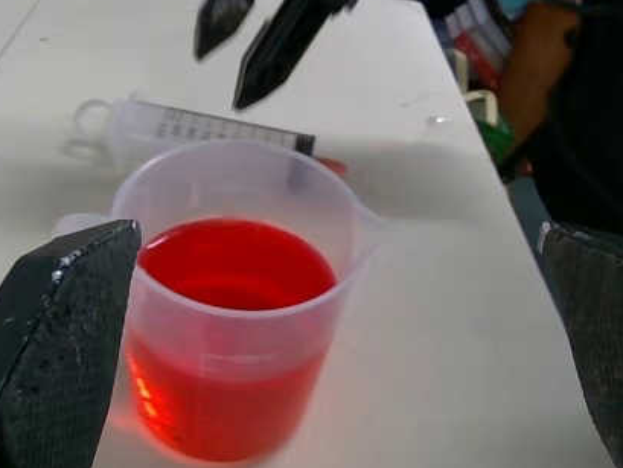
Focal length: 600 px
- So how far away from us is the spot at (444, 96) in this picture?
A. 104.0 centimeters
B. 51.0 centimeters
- B
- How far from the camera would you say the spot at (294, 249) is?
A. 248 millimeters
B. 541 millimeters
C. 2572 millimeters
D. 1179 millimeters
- A
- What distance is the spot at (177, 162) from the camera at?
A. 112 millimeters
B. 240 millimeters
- B
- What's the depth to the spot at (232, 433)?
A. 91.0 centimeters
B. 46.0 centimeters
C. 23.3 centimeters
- C
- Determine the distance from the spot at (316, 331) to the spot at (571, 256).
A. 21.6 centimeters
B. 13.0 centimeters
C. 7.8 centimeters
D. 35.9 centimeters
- B
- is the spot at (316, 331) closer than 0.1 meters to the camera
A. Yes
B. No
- B
